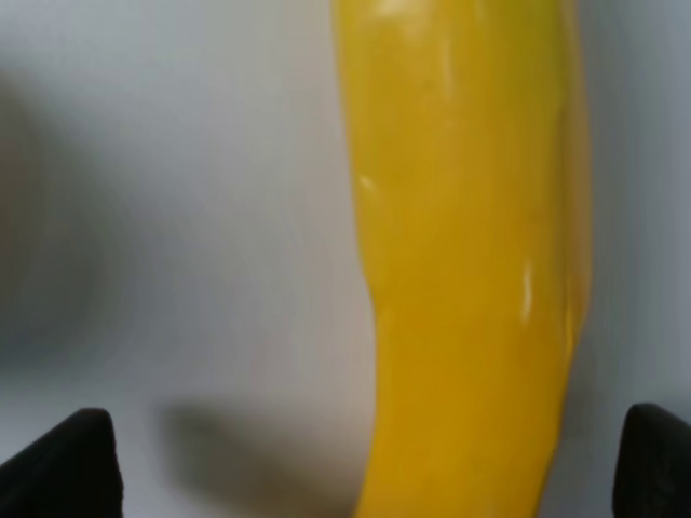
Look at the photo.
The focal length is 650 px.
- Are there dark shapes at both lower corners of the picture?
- Yes
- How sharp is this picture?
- Quite blurry, especially the background
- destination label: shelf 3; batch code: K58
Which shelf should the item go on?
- Shelf 3
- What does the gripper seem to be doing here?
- Probably reaching for an object
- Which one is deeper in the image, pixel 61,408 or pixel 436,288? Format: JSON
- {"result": "pixel 61,408"}
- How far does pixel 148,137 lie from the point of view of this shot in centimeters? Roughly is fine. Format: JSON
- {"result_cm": 13}
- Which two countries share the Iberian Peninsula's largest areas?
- Spain and Portugal cover most of the Iberian Peninsula.
